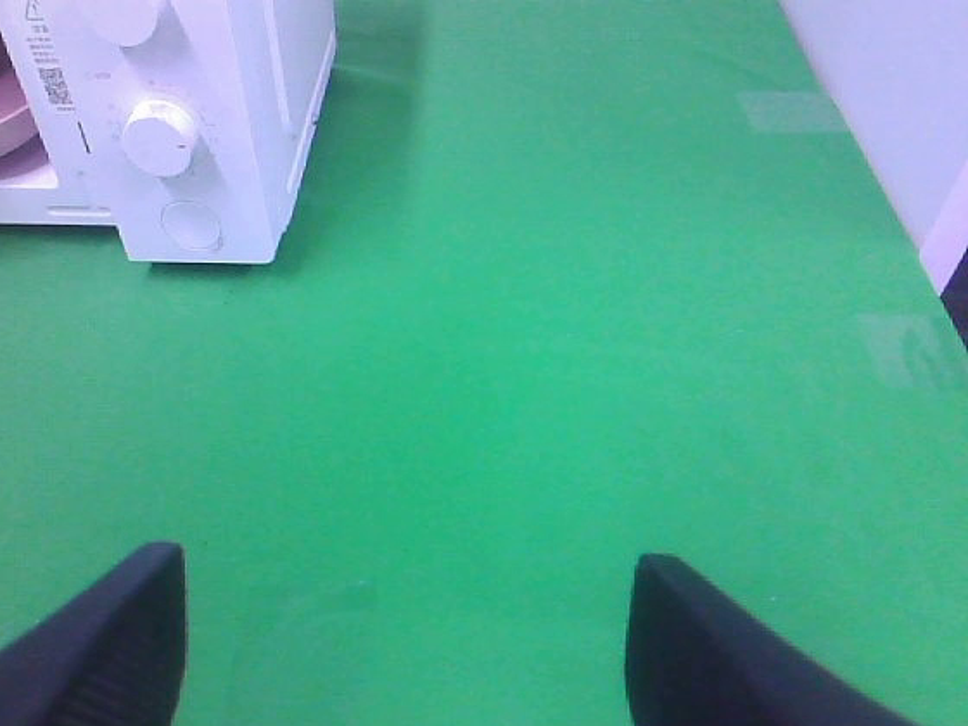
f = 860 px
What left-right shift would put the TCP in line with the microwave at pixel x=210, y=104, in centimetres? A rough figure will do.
left 10 cm
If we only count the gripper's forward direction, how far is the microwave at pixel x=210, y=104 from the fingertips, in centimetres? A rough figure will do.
approximately 37 cm
